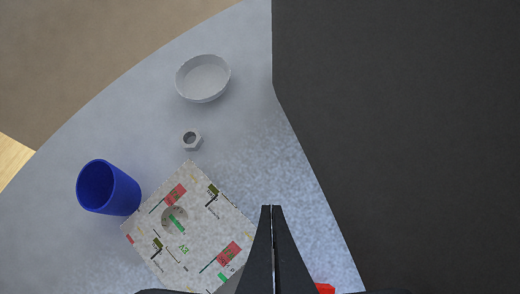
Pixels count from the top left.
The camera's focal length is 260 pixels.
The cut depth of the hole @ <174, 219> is 1.0 cm.
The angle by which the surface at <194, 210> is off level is 0°.
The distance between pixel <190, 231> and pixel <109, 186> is 10.2 cm.
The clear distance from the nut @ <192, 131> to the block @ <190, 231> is 1.4 cm.
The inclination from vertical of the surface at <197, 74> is 90°.
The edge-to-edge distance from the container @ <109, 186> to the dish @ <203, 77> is 9.1 cm.
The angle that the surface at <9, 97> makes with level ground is 90°.
